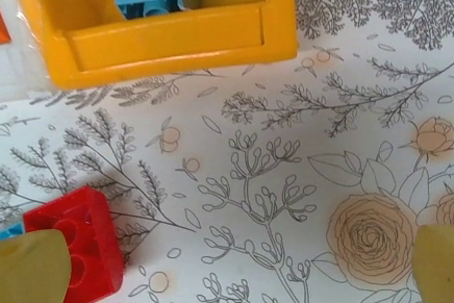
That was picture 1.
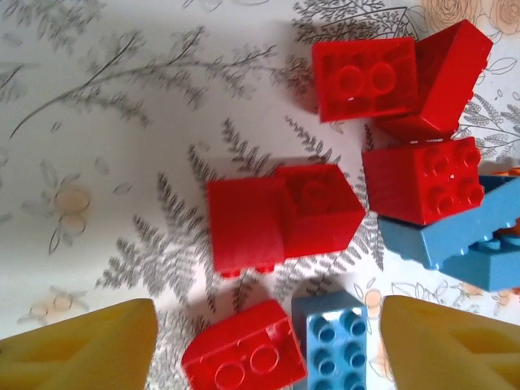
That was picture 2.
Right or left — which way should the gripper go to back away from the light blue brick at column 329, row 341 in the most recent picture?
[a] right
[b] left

[b]

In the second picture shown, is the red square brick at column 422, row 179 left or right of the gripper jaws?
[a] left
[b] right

[b]

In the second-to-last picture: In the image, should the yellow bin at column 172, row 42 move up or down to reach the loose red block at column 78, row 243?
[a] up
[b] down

[b]

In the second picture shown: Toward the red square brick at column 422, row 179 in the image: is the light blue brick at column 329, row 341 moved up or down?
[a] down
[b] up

[b]

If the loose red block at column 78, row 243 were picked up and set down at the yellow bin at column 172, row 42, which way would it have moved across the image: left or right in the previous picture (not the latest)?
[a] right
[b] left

[a]

